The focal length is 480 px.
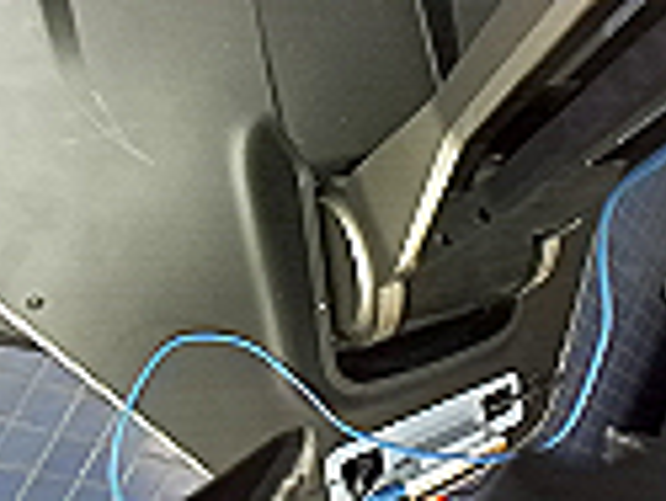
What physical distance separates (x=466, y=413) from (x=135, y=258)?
0.32m

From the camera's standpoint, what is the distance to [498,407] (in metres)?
0.46

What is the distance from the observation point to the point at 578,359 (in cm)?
96.9

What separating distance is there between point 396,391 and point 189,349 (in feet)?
0.59

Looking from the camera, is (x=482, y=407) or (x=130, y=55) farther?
(x=482, y=407)

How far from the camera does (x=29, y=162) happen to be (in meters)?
0.31

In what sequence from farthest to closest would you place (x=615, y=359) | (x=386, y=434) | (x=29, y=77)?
(x=615, y=359) → (x=386, y=434) → (x=29, y=77)

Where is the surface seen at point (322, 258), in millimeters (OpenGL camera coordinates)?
(-7, -6, -347)

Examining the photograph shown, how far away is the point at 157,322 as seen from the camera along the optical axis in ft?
1.11

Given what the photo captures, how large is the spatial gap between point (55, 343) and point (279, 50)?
11.00 inches

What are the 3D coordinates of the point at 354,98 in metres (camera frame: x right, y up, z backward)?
(0.020, 0.135, -0.430)

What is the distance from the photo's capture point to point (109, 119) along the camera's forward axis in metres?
0.33

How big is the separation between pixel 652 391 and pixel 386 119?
46.99 inches

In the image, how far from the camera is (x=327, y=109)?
16.50 inches

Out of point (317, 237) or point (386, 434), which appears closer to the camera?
point (317, 237)

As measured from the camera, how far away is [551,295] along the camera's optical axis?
48.4 cm

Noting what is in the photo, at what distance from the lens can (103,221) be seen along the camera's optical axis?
12.85 inches
